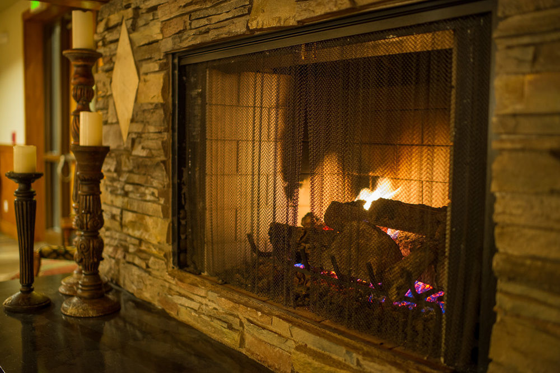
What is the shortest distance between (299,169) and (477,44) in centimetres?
79

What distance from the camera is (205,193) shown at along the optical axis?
240 centimetres

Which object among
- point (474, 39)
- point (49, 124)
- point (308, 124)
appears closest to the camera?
point (474, 39)

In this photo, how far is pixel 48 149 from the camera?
204 inches

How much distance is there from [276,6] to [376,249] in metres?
0.99

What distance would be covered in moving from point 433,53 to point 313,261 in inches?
35.0

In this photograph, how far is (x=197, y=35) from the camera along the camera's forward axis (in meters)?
2.28

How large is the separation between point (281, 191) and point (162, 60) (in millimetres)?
1118

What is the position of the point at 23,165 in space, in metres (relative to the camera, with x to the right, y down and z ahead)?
(-1.30, -0.10, 2.48)

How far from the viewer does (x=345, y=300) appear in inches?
71.3

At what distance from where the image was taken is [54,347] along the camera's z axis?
2.12 metres

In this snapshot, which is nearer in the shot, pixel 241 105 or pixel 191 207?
pixel 241 105

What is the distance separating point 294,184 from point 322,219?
0.58 ft

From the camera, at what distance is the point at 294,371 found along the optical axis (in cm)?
186

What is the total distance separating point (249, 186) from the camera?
7.00ft

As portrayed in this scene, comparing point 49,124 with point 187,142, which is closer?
point 187,142

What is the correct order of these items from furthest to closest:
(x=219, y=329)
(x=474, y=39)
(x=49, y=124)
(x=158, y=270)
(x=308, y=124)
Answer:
(x=49, y=124) > (x=158, y=270) > (x=219, y=329) > (x=308, y=124) > (x=474, y=39)

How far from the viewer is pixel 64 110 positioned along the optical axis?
16.0ft

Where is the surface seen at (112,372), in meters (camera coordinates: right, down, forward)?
(-0.65, 0.72, 1.91)

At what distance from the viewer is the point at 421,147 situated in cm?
164

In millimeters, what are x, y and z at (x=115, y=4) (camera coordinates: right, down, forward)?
(-987, -1089, 2938)

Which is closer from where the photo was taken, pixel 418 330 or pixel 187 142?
pixel 418 330

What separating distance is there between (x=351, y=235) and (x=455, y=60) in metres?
0.68
